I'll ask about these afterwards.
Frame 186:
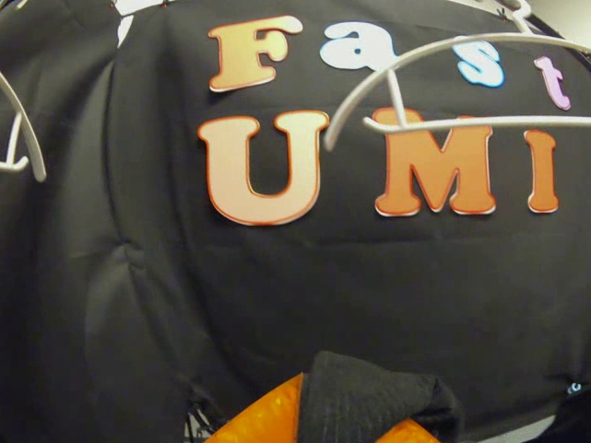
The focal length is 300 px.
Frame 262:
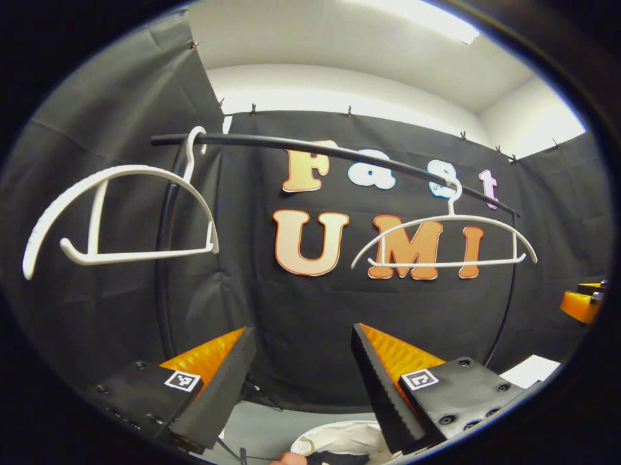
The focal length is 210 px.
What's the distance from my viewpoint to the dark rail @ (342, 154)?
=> 29 cm.
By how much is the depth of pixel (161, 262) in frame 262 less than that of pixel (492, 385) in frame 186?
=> 54 cm.
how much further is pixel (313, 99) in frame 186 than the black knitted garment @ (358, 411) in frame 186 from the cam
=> 66 cm.
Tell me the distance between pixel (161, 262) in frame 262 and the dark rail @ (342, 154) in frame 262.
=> 29 cm.
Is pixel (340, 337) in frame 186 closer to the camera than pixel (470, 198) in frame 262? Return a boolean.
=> True
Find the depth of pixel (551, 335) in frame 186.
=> 71 cm.
